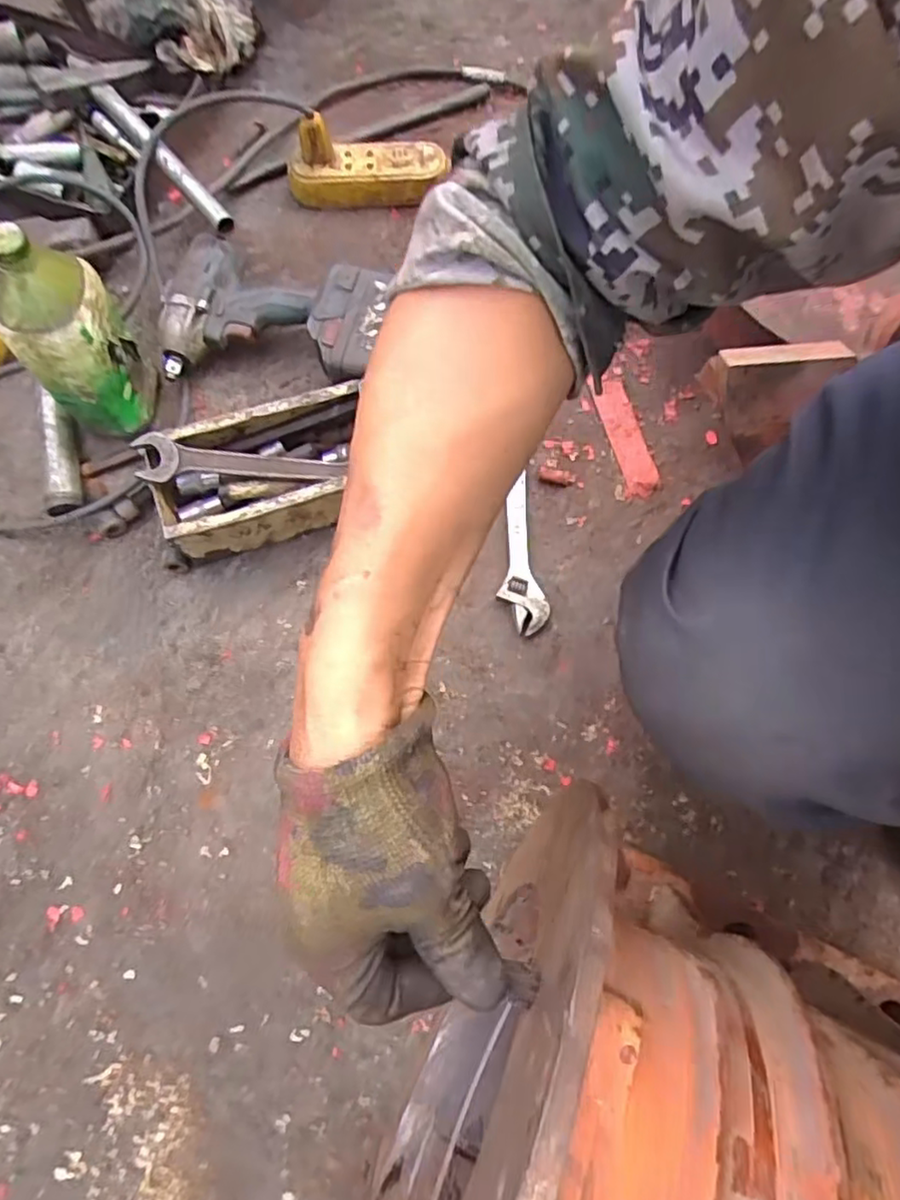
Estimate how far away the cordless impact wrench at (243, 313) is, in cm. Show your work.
Edge pixels: (161, 307), (385, 307)
Physical span across the view: about 22.5 cm
Span in the image = 385 - 161 = 224 px
Focal length: about 660 px
Distance from the camera = focal length * physical span / span in the image = 660 * 22.5 / 224 = 66.3 cm
